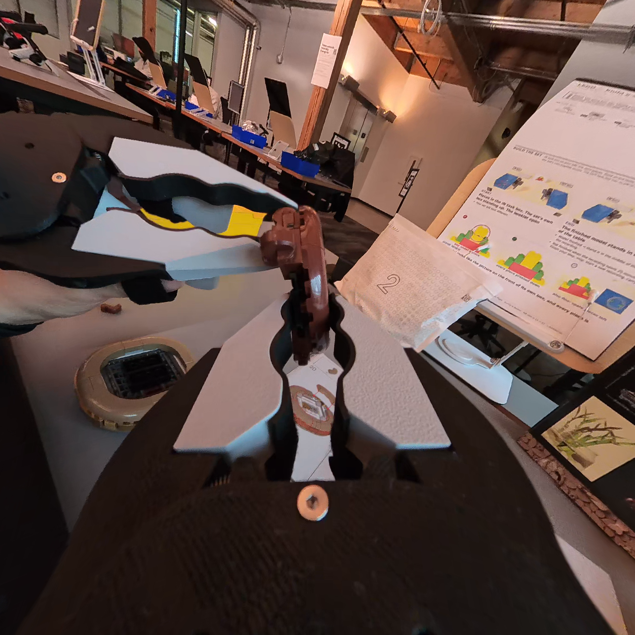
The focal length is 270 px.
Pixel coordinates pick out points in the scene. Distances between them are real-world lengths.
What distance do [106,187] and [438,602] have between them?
211 millimetres

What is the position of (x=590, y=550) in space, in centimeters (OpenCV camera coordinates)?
(29.8, 25.5, 29.1)

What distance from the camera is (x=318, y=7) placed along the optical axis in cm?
474.4

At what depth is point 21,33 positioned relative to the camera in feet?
3.732

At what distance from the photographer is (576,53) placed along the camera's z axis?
304.3cm

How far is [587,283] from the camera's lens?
15.04 inches

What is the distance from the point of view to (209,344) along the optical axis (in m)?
0.339

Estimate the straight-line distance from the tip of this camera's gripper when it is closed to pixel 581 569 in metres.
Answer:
0.395

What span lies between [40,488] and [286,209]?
22.8 centimetres

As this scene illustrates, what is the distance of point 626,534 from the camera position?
0.993 feet

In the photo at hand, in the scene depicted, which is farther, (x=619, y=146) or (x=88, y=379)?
(x=619, y=146)

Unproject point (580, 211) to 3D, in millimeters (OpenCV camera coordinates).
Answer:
(386, -156, 392)

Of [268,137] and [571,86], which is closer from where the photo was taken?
[571,86]

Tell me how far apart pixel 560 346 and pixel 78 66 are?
2.667 m

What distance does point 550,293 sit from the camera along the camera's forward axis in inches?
15.72

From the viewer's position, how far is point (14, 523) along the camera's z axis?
150mm

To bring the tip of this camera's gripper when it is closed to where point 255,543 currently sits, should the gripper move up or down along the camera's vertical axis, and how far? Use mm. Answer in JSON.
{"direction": "down", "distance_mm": 51}

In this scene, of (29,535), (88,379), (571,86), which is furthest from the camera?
(571,86)

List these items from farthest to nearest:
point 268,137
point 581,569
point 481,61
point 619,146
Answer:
point 481,61 → point 268,137 → point 619,146 → point 581,569

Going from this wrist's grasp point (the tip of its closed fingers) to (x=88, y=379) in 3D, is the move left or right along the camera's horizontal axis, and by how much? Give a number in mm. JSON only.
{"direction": "left", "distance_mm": 189}

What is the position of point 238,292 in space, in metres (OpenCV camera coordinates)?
(-0.136, -0.044, 0.460)

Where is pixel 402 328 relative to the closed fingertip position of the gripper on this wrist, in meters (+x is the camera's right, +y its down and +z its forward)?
(0.143, 0.032, 0.287)

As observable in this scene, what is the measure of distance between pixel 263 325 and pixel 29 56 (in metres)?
1.971

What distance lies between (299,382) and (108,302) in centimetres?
25.9

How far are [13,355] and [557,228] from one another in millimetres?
668

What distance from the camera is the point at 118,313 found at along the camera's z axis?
32.7 centimetres

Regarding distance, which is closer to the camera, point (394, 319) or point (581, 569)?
point (581, 569)
